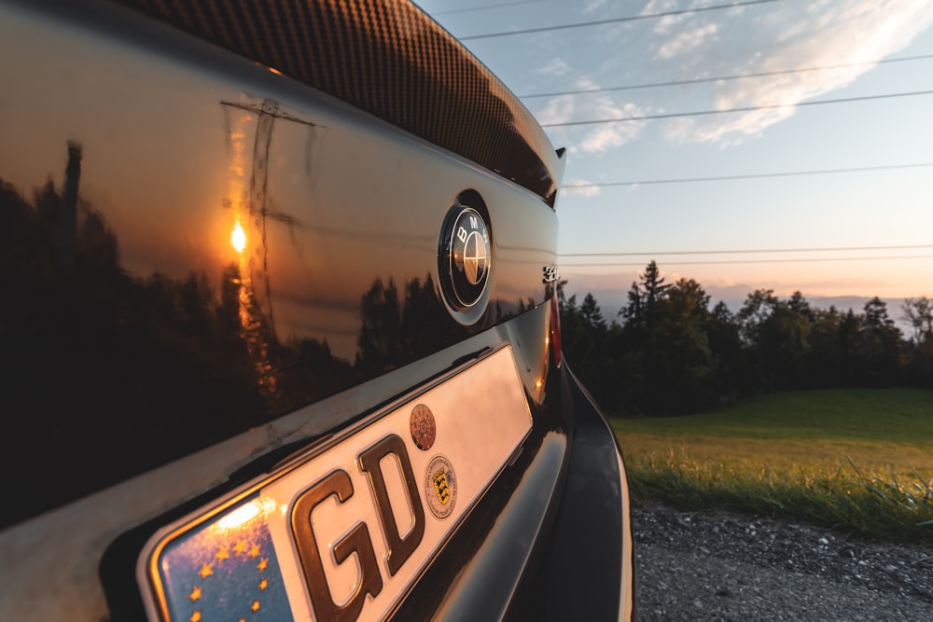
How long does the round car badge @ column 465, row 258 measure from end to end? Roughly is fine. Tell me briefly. 3 inches end to end.
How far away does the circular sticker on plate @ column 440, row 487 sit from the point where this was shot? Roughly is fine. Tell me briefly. The circular sticker on plate @ column 440, row 487 sits about 17 inches away.
